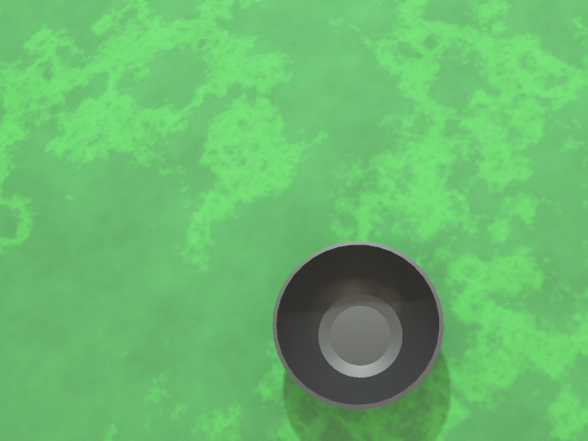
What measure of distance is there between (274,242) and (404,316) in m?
0.13

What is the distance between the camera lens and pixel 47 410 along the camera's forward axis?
499mm

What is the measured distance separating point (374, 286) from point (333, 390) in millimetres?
87

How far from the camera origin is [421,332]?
45.8cm

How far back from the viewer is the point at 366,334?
47.9 centimetres

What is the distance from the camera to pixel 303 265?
0.46 metres

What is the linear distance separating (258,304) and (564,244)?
247 mm

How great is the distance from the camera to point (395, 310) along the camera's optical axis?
0.48 m

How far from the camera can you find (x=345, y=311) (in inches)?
19.23

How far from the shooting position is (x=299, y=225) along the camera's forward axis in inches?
20.77

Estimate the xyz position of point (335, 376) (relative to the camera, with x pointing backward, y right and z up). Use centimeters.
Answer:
(-46.5, 3.1, -11.6)

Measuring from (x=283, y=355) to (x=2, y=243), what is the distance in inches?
11.48

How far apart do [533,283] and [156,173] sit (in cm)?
33.5

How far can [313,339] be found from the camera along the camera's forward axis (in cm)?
47.9

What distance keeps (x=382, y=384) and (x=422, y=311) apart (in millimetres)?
60

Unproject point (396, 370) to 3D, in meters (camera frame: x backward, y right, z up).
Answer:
(-0.458, 0.075, -0.111)

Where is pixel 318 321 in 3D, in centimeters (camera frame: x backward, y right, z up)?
(-48.6, 1.9, -7.8)

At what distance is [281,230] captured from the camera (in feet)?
1.73
